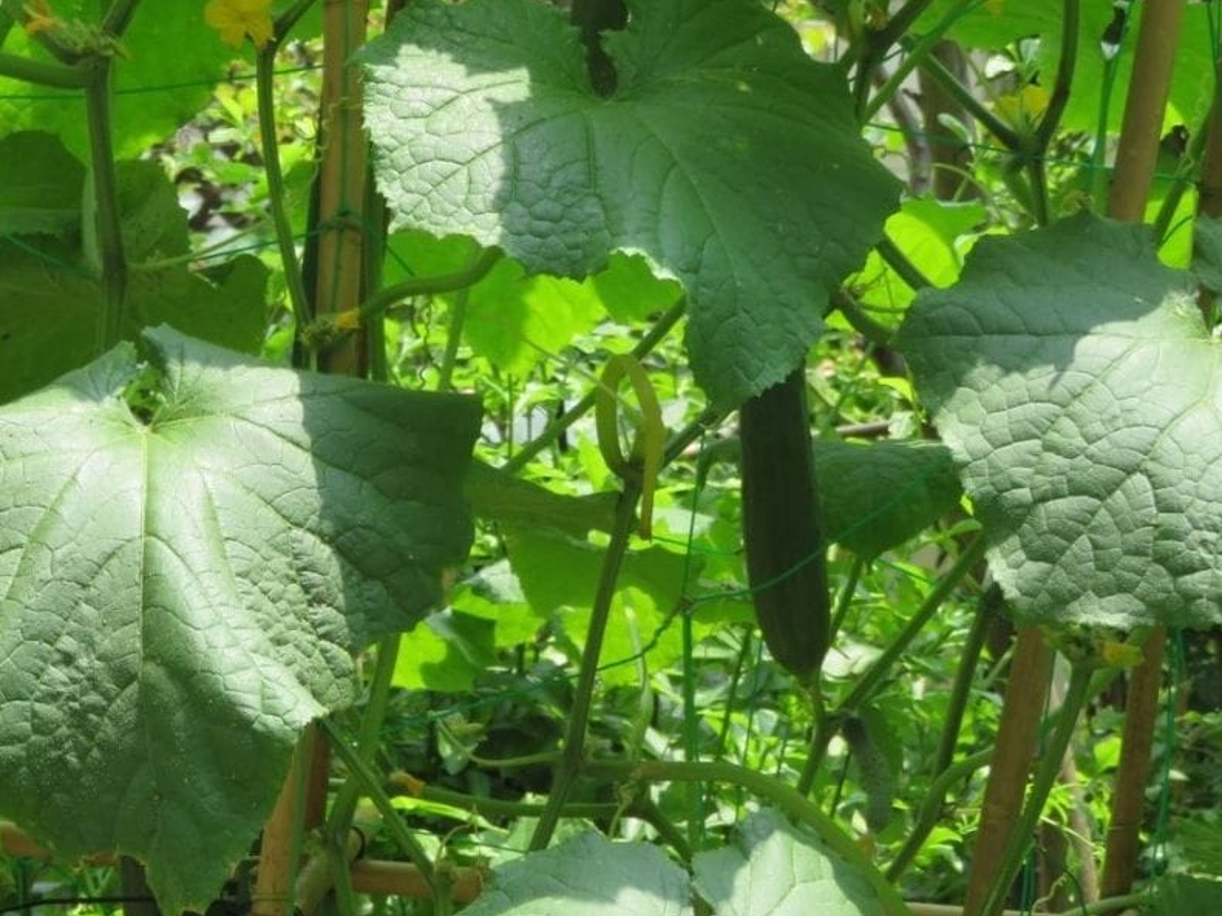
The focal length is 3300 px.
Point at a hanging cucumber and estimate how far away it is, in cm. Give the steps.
Location: (784, 529)
Edge pixels: (773, 383), (799, 680)
Apparent span = sqrt((799 - 773)^2 + (680 - 383)^2) = 298 px
Real span ≈ 12.4 cm
Depth = focal length * real span / apparent span = 3300 * 12.4 / 298 = 137.3 cm
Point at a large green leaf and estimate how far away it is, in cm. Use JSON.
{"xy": [141, 586], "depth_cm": 116.2}
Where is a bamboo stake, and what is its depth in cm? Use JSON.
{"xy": [1008, 773], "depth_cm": 147.2}
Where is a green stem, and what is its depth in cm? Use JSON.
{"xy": [822, 834], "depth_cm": 135.8}
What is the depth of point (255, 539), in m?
1.186
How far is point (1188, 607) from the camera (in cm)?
121.6
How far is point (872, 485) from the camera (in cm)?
151.6
